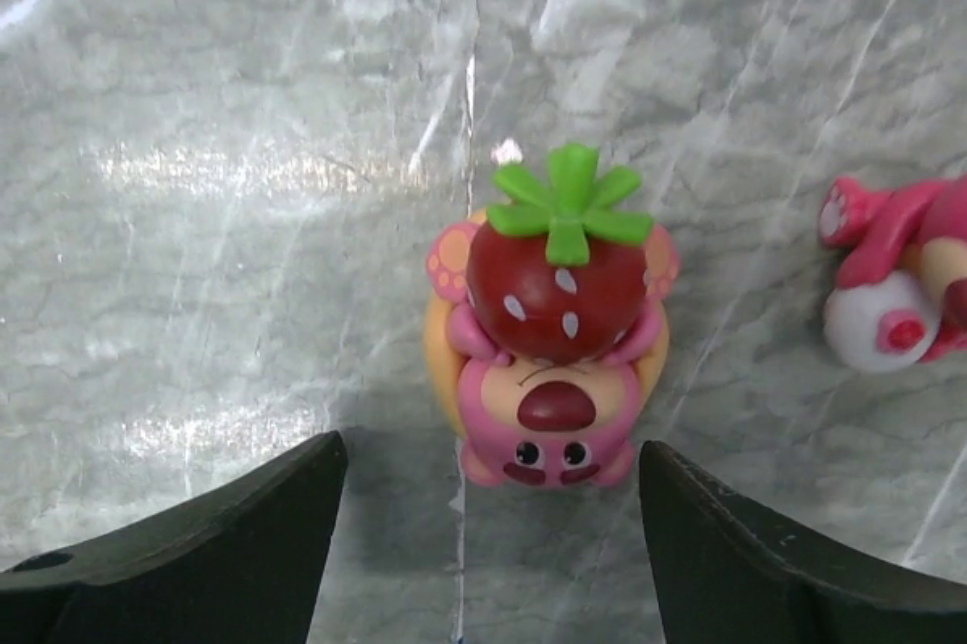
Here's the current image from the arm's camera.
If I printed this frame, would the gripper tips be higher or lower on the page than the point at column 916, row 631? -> In the frame, the gripper tips appear higher than the point at column 916, row 631.
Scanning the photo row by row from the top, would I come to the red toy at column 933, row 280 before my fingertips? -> Yes.
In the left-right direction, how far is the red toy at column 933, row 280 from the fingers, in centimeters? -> Just about 8.5 centimeters right.
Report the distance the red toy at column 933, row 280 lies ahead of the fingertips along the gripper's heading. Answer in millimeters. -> Roughly 9 millimeters ahead of the tips.
